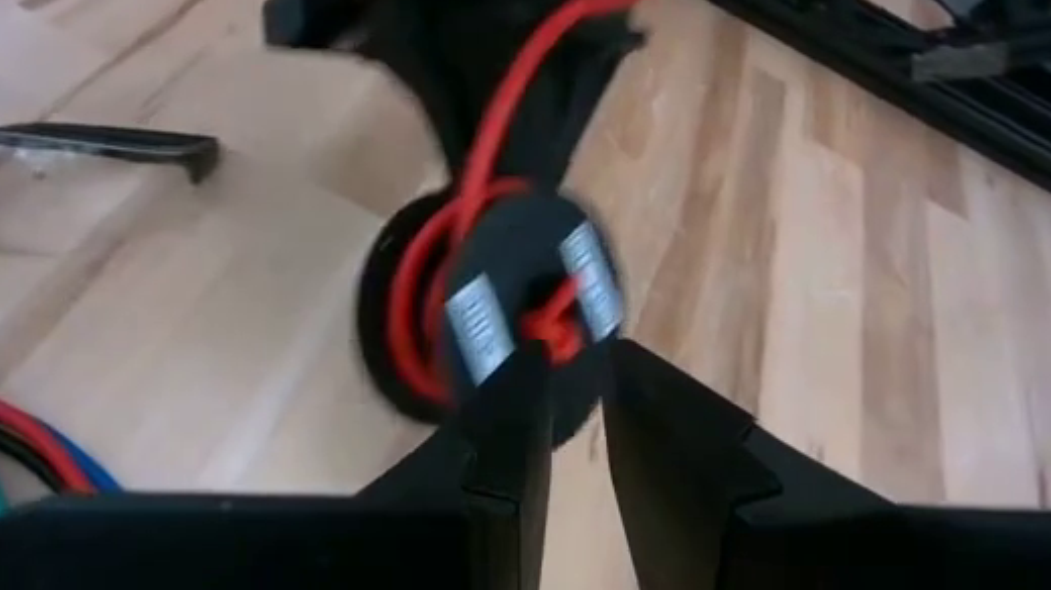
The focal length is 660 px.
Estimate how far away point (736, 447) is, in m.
0.067
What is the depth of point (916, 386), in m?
0.310
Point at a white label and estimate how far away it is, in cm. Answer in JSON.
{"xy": [473, 308], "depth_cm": 14.7}
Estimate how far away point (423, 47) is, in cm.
17.5
